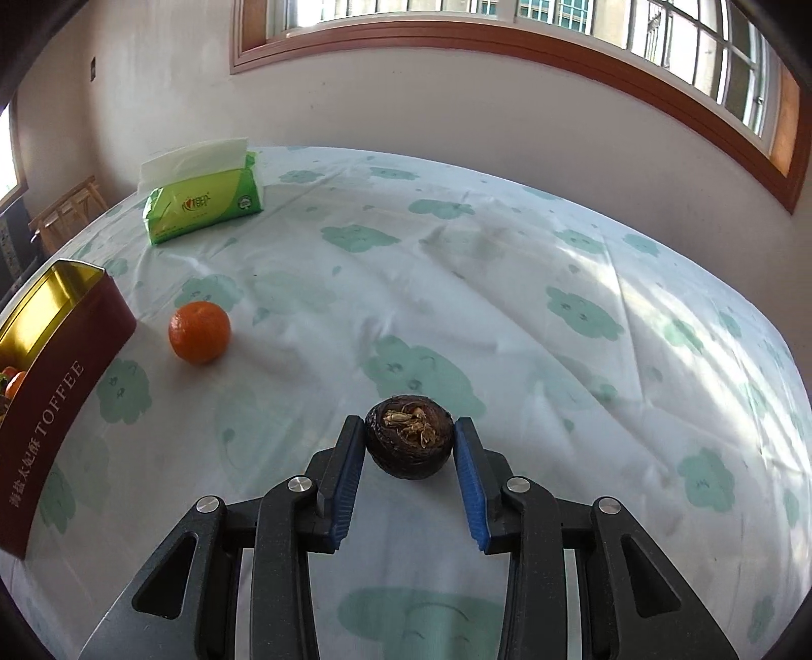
1. need width of the dark brown wrinkled fruit
In centimeters, please. No need to be exact. Answer in JSON.
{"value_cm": 3}
2. camera to the orange located at 198,326 distance pls
In centimeters, please. No need to be exact. Answer in JSON.
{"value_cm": 14}
3. When you look at this photo, can you tell me which of the two, the cloth or the dark brown wrinkled fruit, is positioned farther away from the camera that took it? Answer in JSON.
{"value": "cloth"}
